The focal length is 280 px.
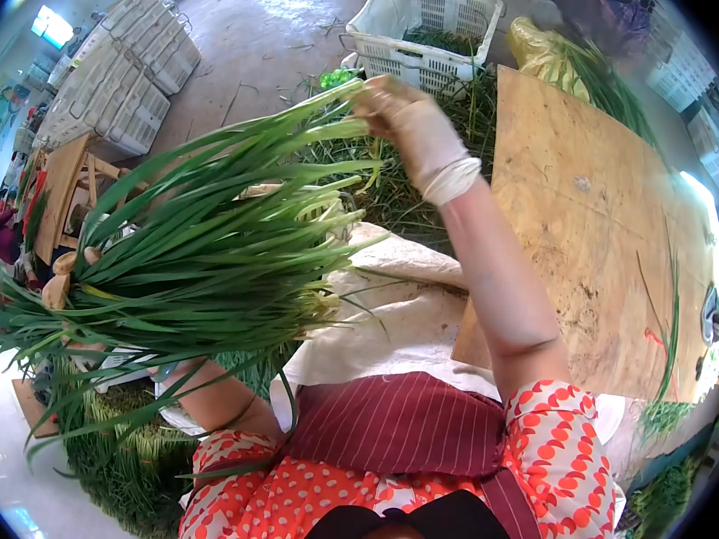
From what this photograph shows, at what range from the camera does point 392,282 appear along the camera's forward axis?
0.452 m

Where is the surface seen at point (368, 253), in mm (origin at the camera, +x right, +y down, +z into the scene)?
(15, -26, 460)

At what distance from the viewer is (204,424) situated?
0.838 feet

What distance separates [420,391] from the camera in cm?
25.0

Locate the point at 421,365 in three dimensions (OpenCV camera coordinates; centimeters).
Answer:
(9.3, 14.2, 38.6)

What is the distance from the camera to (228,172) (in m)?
0.172

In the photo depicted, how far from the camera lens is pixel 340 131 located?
217mm

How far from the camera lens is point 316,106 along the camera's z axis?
0.574 feet

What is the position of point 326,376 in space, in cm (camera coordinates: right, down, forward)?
(-4.8, 16.0, 38.8)

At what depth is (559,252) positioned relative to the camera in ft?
1.156

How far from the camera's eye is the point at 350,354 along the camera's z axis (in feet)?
1.308

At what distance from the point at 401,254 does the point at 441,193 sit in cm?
23.5

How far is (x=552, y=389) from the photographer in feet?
0.563
